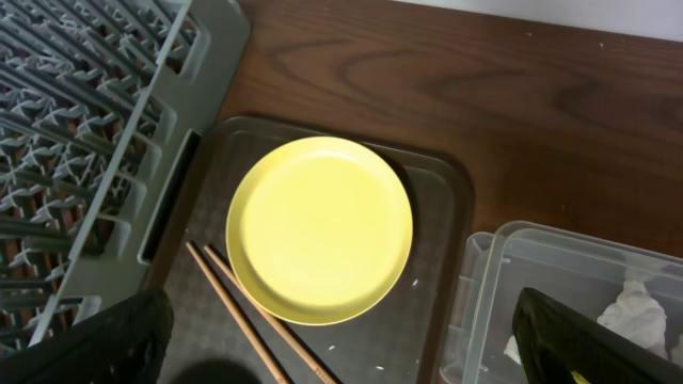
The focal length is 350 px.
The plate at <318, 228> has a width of 18.5 cm.
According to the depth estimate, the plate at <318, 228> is 35.5 cm from the camera.
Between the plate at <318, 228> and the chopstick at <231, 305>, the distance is 11.6 cm.
